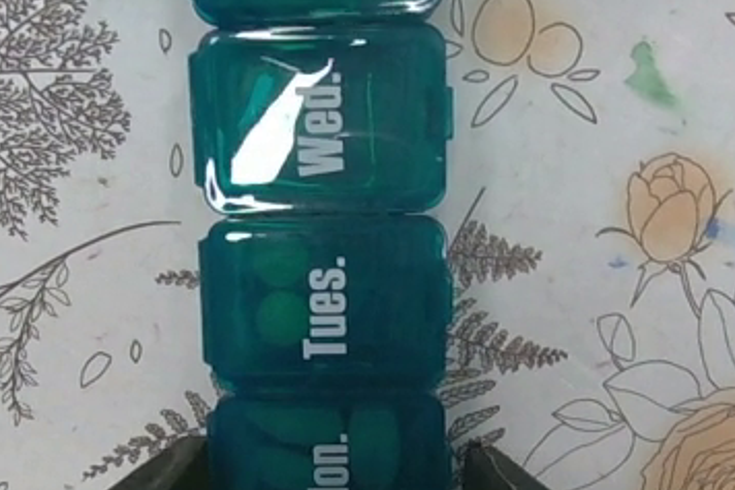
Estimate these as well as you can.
How wide is the teal-blue pill organiser strip at (x=312, y=118) where the fingers would close on it? No need to be exact. -> 1 inch
